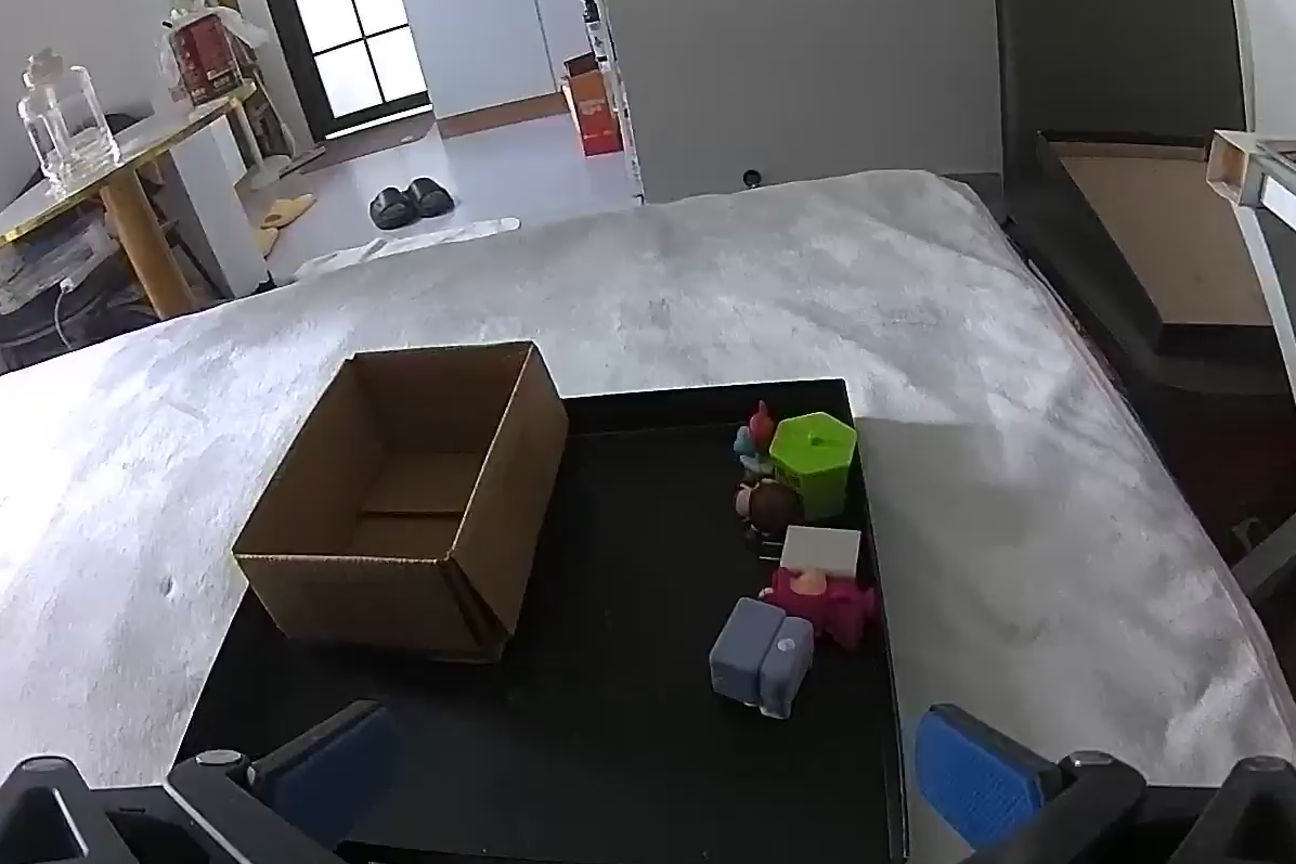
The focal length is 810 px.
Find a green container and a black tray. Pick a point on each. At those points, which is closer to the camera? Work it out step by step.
Green container: pixel (815, 448), depth ≈ 48.5 cm
Black tray: pixel (592, 756), depth ≈ 41.3 cm
Comparison: 41.3 < 48.5
Closer: black tray
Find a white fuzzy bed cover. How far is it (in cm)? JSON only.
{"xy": [56, 526], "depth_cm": 66.9}
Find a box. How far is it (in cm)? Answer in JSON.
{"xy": [393, 530], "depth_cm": 54.7}
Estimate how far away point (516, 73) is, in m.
2.63
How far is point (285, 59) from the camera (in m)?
2.83
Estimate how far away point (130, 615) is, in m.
0.55
